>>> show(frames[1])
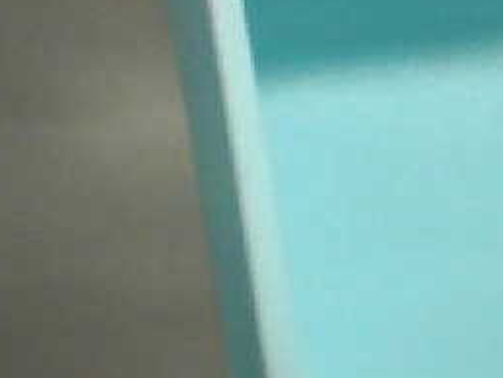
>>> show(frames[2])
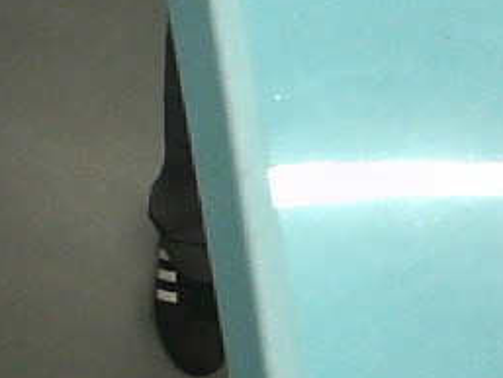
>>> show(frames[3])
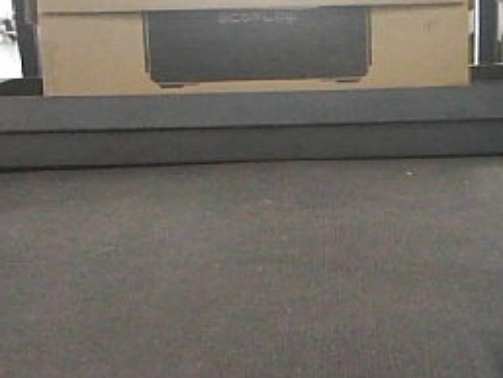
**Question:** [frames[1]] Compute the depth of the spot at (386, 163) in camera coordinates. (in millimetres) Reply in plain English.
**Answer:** Relative to the camera, the spot at (386, 163) sits at a depth of 216 mm.

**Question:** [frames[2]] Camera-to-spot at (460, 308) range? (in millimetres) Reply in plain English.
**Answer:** The range from the camera to the spot at (460, 308) is 190 mm.

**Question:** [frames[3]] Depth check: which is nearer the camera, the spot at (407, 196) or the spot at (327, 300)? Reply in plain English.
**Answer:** Comparing the spot at (407, 196) with the spot at (327, 300), the nearer to the camera is the spot at (327, 300).

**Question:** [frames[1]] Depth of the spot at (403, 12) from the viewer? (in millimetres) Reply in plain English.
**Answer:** The camera is separated from the spot at (403, 12) by 223 mm.

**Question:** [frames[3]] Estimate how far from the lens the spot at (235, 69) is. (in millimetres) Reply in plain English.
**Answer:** Relative to the camera, the spot at (235, 69) sits at a depth of 1056 mm.

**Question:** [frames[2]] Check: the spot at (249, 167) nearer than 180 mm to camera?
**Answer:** yes

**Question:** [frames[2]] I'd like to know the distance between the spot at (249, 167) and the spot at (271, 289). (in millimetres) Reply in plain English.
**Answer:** In the real scene, the spot at (249, 167) and the spot at (271, 289) are separated by 15 mm, point to point.

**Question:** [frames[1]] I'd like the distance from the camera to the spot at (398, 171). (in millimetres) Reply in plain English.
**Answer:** The spot at (398, 171) appears at a camera distance of 216 mm.

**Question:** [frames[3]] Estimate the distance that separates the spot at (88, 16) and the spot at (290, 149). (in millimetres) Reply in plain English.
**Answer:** The distance separating the spot at (88, 16) and the spot at (290, 149) is roughly 256 mm.

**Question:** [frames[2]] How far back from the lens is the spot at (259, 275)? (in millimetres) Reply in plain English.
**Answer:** Measured from the camera, the spot at (259, 275) is 107 mm away.

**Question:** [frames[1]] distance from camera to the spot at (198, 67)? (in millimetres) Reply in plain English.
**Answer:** Seen from the camera, the spot at (198, 67) lies at a depth of 161 mm.

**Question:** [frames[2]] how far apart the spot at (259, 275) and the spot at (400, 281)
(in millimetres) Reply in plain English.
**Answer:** The segment joining the spot at (259, 275) and the spot at (400, 281) has a length of 88 mm.

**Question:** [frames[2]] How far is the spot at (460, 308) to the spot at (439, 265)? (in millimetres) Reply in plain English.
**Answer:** distance from the spot at (460, 308) to the spot at (439, 265) is roughly 10 mm

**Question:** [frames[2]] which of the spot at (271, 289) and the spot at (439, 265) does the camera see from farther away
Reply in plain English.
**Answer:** For the spot at (271, 289) versus the spot at (439, 265), the deeper object is the spot at (439, 265).

